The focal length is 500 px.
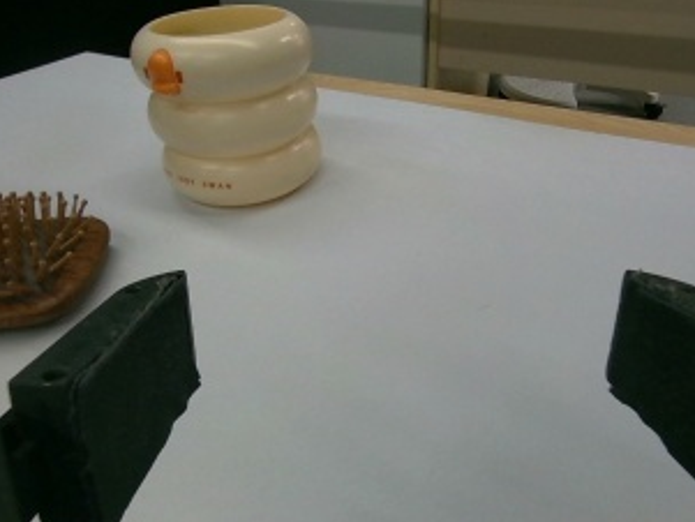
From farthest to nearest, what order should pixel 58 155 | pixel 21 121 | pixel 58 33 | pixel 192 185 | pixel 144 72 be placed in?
pixel 58 33 > pixel 21 121 > pixel 58 155 > pixel 192 185 > pixel 144 72

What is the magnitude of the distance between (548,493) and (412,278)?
0.115 metres

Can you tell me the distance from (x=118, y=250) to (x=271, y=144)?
0.339ft

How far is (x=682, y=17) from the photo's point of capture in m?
1.119

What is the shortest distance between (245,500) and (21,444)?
4.48 inches

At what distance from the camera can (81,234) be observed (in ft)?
0.843

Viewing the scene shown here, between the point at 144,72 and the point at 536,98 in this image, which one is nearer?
the point at 144,72

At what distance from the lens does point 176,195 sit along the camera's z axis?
327mm

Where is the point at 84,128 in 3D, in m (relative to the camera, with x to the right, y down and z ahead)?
(-0.226, -0.114, 0.433)

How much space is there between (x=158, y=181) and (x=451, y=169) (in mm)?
199

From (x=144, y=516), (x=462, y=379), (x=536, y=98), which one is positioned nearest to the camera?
(x=144, y=516)

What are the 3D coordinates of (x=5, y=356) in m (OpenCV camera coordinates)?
(-0.148, 0.042, 0.219)

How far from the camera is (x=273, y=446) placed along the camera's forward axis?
17.6 centimetres

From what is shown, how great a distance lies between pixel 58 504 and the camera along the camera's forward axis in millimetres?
64

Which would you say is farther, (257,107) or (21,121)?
(21,121)

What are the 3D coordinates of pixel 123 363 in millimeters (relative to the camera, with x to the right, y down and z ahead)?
(-32, 15, 71)

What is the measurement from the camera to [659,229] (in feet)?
0.868

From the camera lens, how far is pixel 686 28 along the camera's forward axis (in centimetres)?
112.8

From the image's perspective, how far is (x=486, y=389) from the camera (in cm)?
18.9

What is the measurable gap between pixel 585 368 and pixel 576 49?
132.2cm

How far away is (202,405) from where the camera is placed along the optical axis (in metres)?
0.193

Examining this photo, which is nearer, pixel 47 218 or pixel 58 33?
pixel 47 218

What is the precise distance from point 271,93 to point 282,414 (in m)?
0.176
